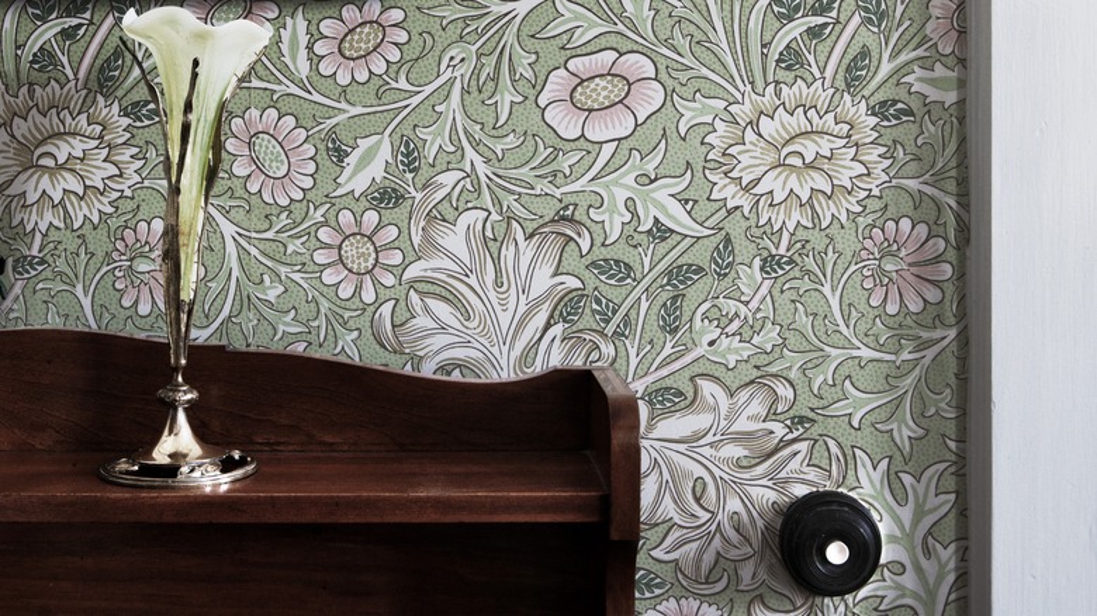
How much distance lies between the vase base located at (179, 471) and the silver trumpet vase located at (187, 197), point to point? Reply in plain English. In the real scene, the vase base located at (179, 471) and the silver trumpet vase located at (187, 197) are separated by 173 millimetres, point to point.
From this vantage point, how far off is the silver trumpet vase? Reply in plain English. The distance from the camera to the silver trumpet vase comes out to 936 millimetres.
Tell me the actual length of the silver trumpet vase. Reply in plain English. Along its longest axis, the silver trumpet vase measures 294 millimetres.
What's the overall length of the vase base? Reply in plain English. The maximum extent of the vase base is roughly 99 millimetres.
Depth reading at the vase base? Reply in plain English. The vase base sits 910 millimetres from the camera.
